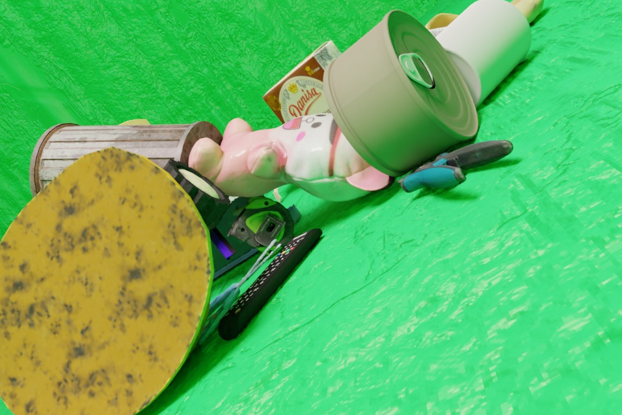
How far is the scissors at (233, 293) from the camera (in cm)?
60.6
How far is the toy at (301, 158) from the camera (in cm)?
61.7
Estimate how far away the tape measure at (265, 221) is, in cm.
65.8
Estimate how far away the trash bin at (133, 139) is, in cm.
70.1
